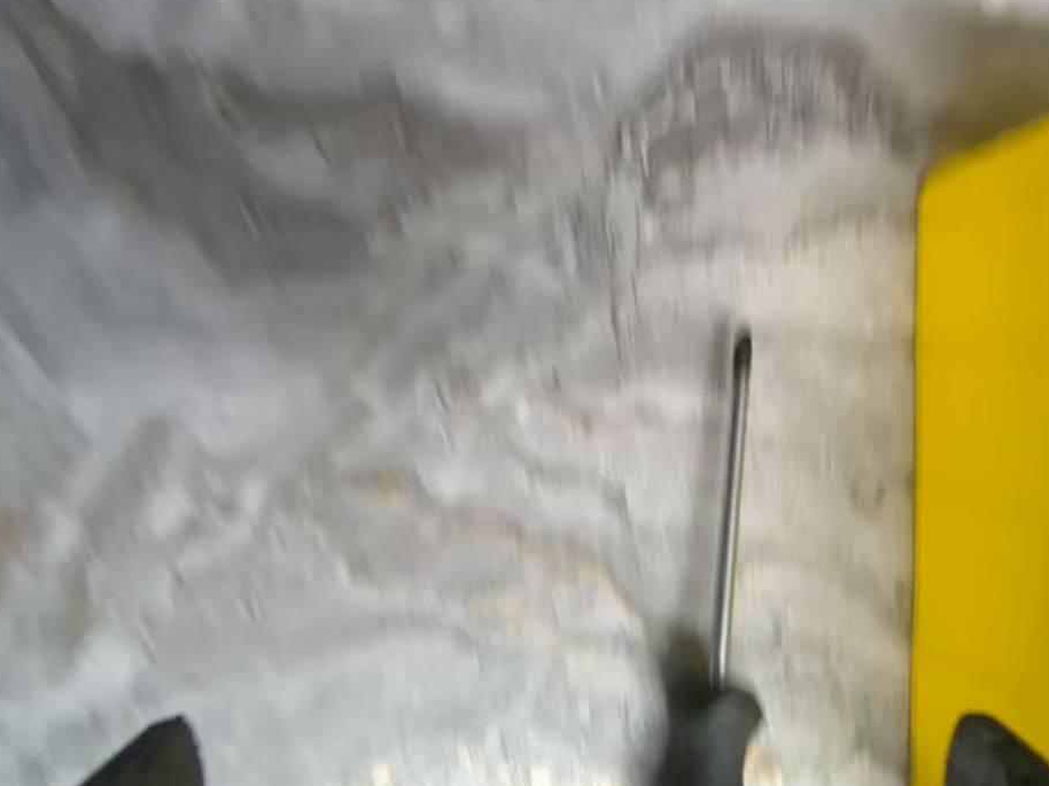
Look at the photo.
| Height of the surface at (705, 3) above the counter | 0.0 centimetres |
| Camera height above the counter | 23.1 centimetres |
